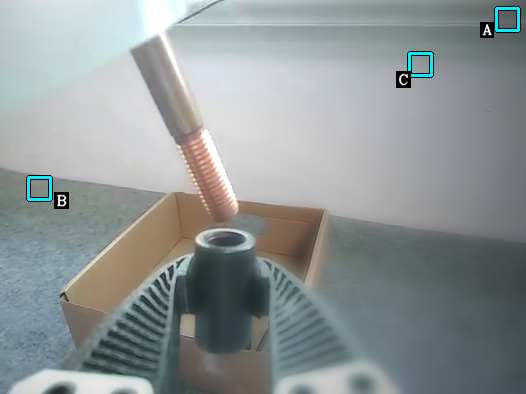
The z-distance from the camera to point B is 66 centimeters.
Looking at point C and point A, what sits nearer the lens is point A.
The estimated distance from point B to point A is 72 centimeters.
